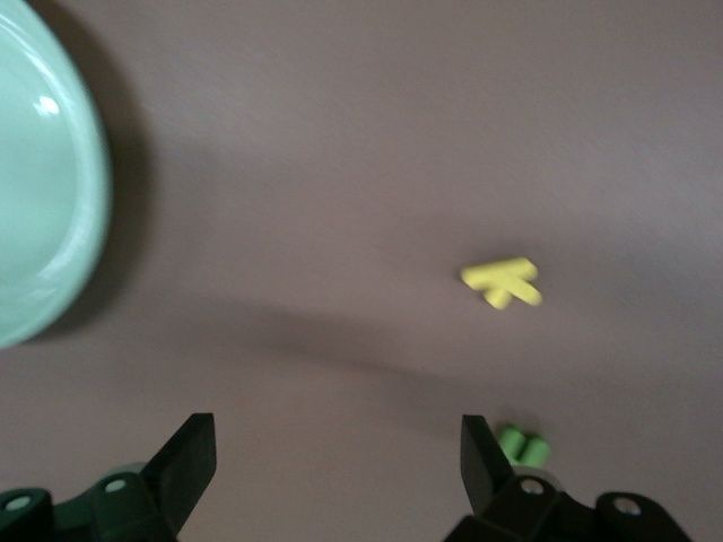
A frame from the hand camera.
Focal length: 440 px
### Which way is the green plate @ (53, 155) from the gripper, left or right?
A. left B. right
A. left

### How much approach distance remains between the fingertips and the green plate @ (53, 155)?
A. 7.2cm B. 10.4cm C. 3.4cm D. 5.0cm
A. 7.2cm

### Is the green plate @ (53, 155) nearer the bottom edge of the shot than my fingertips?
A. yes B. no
B. no

